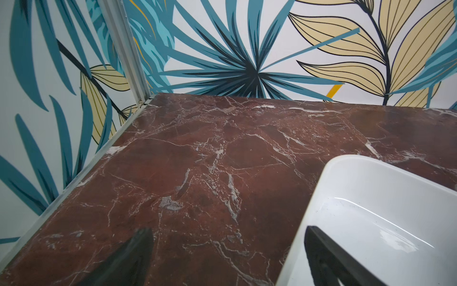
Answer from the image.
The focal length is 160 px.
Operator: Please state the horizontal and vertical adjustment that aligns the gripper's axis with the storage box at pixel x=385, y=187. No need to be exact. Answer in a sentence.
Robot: To line the gripper up with the storage box at pixel x=385, y=187 in its own frame, it should move 18 cm to the right and 4 cm down.
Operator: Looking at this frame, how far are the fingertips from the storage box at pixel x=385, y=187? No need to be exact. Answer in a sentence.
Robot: Distance from the claw tips to the storage box at pixel x=385, y=187 is estimated at 20 cm.
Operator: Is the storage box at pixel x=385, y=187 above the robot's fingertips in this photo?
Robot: Yes.
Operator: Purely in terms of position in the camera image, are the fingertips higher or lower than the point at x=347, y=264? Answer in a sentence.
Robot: In the camera image, the fingertips appear higher than the point at x=347, y=264.
